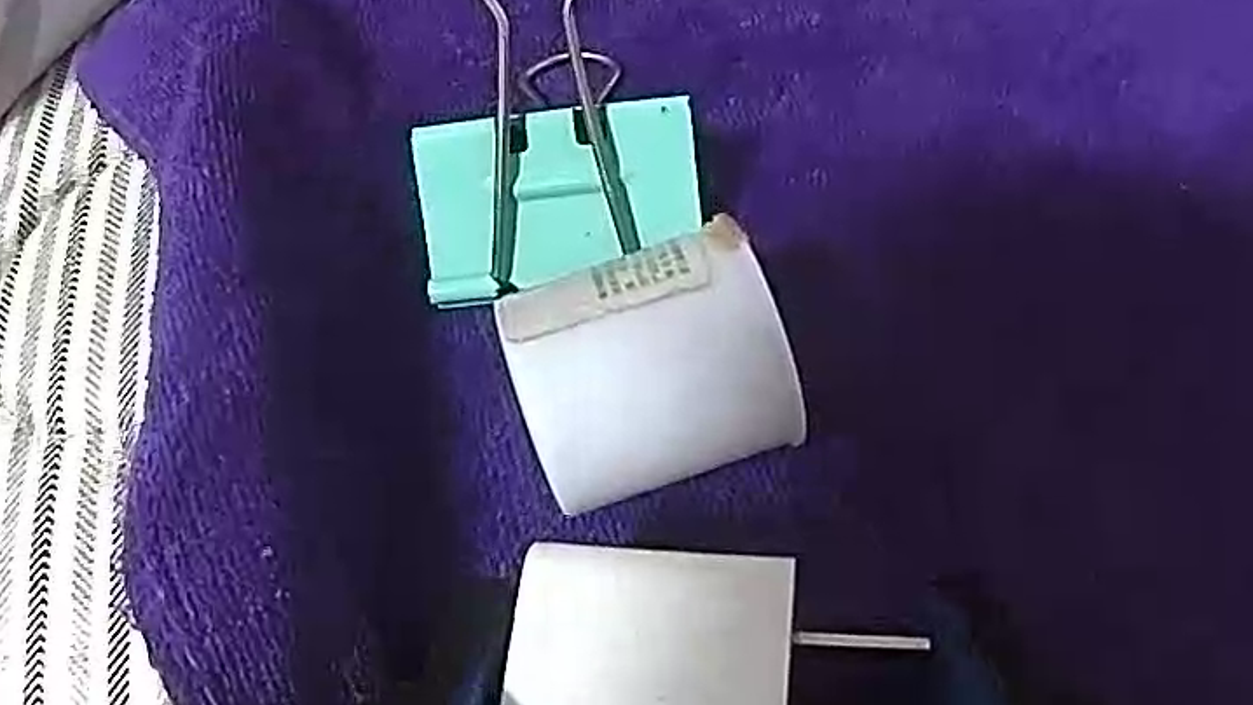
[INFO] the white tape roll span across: 0.031 m.
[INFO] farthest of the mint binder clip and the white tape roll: The mint binder clip.
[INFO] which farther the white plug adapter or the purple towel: The purple towel.
